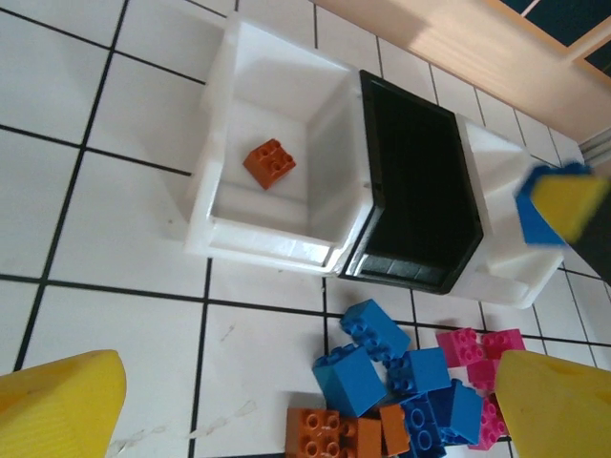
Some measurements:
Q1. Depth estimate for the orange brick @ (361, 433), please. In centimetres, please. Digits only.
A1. 25

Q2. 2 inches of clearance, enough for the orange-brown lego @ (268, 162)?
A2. yes

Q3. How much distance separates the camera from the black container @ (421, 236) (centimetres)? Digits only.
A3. 38

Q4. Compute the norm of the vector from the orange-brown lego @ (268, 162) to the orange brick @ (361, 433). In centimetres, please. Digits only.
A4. 22

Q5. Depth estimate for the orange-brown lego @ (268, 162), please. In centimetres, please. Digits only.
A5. 32

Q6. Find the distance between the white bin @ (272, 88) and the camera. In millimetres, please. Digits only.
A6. 341

